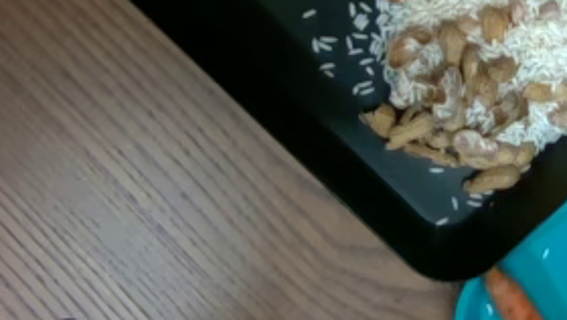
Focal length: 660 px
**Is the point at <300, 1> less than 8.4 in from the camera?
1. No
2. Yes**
1

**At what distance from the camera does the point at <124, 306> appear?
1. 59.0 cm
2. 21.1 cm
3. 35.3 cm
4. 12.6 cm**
3

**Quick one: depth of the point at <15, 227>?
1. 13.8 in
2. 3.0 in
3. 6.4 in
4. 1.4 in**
1

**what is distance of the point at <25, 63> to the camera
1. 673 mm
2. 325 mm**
2

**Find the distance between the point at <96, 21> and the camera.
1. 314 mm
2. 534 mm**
1

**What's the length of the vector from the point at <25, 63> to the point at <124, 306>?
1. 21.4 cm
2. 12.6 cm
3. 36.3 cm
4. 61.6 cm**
2

